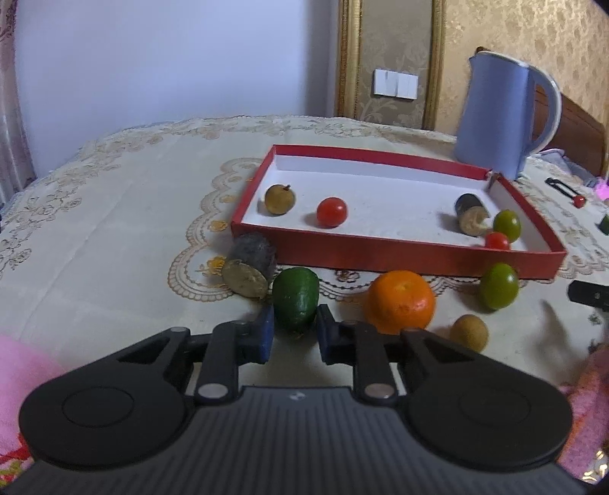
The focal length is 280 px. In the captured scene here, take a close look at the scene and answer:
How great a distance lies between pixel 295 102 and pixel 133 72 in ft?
1.886

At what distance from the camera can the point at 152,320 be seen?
0.526 ft

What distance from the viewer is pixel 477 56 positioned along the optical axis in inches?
13.96

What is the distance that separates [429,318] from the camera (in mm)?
145

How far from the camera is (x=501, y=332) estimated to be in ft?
0.509

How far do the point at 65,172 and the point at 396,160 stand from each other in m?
0.562

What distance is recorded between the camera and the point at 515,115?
0.343m

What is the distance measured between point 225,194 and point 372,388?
27.2 centimetres

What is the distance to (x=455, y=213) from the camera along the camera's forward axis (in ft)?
0.922

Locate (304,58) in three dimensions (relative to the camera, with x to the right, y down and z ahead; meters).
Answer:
(0.021, -0.603, 0.796)

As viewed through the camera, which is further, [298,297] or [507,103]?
[507,103]

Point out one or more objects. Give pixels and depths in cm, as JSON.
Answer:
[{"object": "red tray", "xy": [399, 249], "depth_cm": 18.8}, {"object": "green tomato", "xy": [499, 285], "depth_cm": 16.1}, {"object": "small brown fruit", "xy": [468, 331], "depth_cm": 13.6}, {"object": "red tomato", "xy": [332, 212], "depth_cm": 23.7}]

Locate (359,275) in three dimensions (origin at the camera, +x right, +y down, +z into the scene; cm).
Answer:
(4.5, 2.5, 20.3)

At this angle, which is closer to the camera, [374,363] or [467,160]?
[374,363]

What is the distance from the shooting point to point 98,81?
0.670 m

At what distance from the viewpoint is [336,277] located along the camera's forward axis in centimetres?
20.1

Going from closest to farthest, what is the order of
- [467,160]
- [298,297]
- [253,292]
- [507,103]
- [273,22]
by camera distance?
[298,297] → [253,292] → [507,103] → [467,160] → [273,22]

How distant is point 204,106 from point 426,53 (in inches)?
30.94
